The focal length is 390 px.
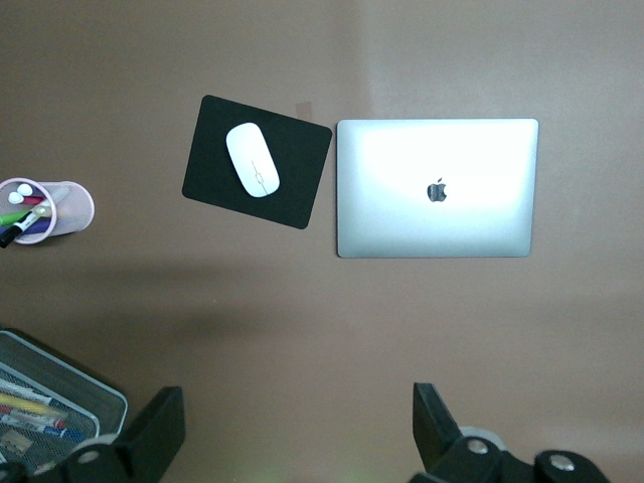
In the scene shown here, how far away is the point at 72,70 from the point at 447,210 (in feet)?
2.007

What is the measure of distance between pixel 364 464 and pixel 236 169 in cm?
54.0

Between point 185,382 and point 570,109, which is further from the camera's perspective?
point 185,382

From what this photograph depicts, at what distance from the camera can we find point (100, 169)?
61.0 centimetres

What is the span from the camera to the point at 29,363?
617 millimetres

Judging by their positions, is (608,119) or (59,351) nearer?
(608,119)

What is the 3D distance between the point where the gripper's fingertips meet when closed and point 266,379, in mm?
523

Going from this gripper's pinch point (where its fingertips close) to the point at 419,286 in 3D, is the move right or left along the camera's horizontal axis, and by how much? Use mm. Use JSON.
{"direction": "right", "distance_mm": 161}

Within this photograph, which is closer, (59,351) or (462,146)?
(462,146)

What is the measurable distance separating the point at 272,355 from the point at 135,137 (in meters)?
0.410

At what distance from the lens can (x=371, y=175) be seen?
23.51 inches

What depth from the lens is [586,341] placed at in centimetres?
63.0

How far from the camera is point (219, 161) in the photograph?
60.3cm

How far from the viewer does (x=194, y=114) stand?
0.595 meters

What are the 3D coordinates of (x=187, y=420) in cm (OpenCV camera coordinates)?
(-23.7, 30.1, 66.7)

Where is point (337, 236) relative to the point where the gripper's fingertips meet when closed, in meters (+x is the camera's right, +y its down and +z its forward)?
(0.030, -0.076, 0.449)

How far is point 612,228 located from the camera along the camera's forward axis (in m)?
0.604

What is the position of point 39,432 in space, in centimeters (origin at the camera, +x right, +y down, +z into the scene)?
(-45.8, 30.0, 62.2)

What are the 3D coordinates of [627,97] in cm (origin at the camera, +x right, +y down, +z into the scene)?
(45.0, -22.1, 57.6)

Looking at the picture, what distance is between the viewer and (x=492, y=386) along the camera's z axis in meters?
0.645

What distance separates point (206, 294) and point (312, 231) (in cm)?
20.1

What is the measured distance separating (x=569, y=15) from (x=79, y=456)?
0.735m

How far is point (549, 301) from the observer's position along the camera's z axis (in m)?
0.623

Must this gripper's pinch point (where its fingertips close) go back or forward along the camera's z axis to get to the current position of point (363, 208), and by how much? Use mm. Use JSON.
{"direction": "forward", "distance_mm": 441}

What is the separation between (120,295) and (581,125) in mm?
773
